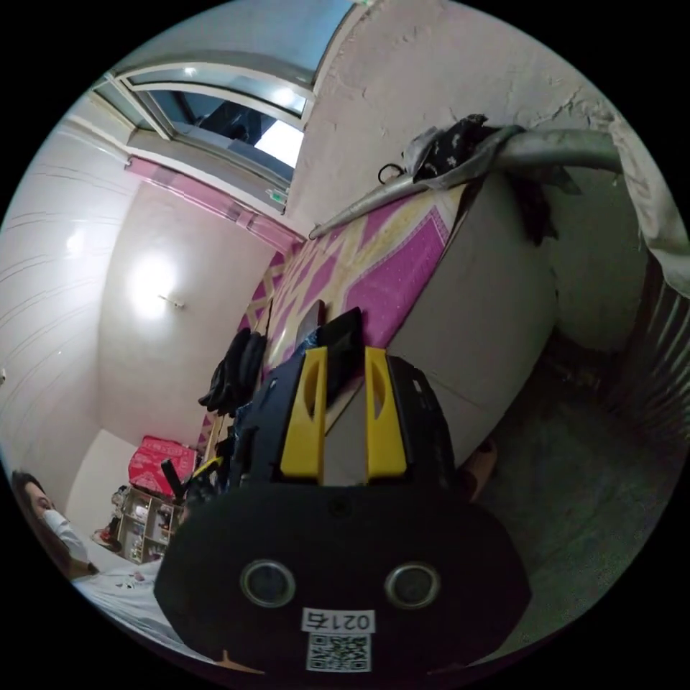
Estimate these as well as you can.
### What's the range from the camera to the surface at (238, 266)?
191.4 centimetres

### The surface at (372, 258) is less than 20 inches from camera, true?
Yes

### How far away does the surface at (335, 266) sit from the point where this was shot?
48.4 centimetres

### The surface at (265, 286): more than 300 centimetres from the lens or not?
No

